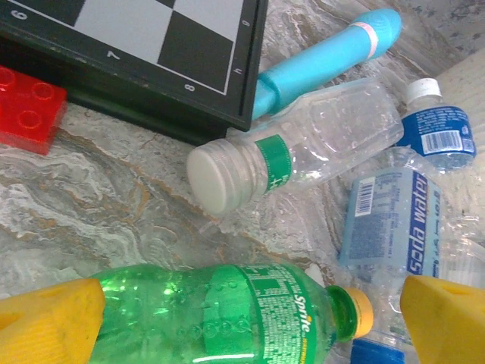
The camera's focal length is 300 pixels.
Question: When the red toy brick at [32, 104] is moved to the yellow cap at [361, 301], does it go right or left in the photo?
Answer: Right.

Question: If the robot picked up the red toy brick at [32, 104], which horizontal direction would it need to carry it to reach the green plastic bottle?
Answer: Right.

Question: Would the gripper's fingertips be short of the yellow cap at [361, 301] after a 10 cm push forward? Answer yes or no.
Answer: No.

